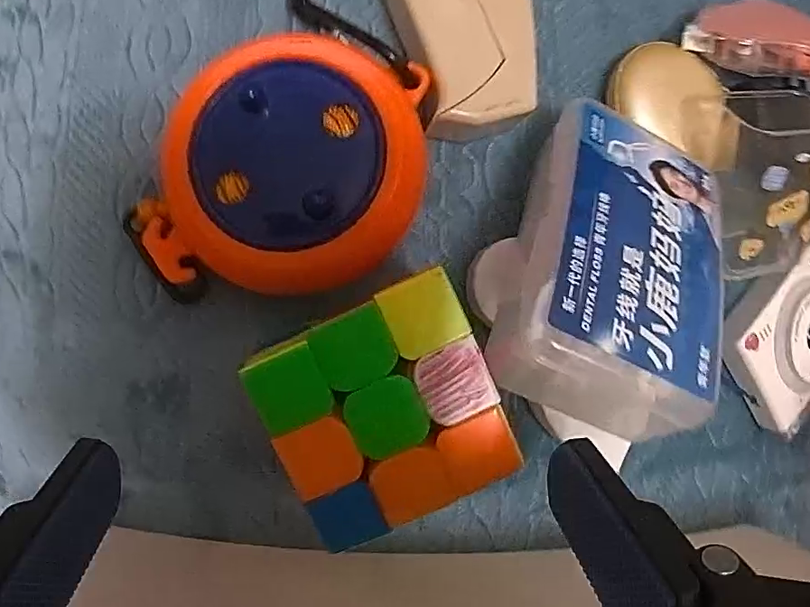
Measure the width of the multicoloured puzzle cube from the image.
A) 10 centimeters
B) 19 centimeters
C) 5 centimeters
C
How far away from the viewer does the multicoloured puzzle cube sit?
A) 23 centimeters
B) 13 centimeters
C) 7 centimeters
B
